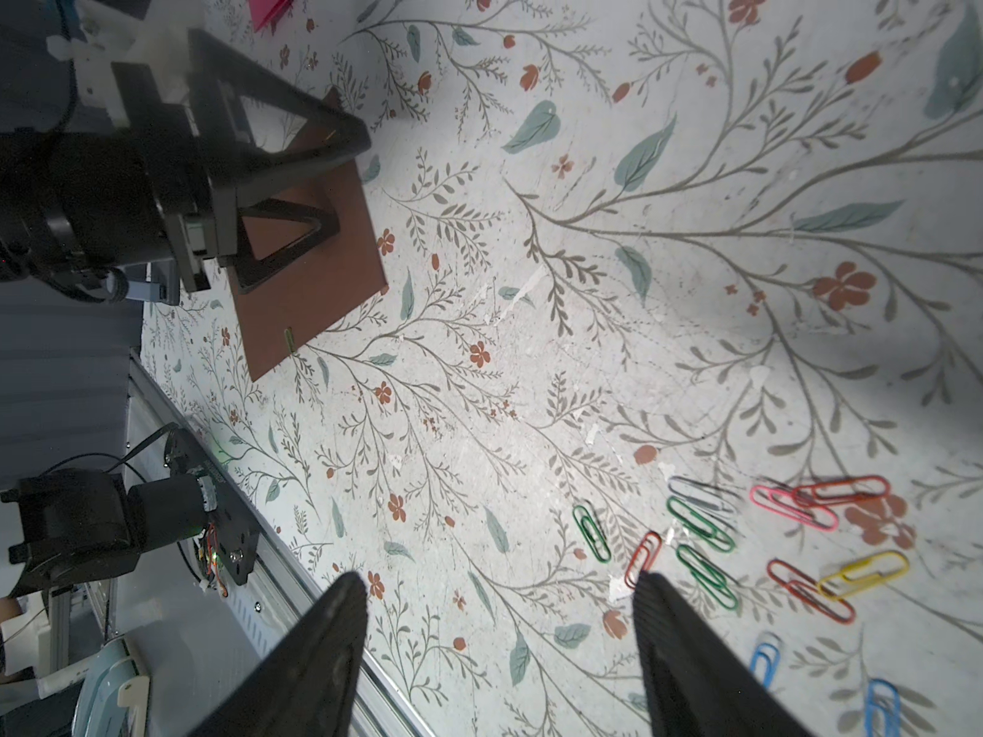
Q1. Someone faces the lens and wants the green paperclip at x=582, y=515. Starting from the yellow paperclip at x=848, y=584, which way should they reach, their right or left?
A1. right

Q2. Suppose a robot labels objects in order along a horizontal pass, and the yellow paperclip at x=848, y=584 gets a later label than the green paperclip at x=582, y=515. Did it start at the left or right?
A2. left

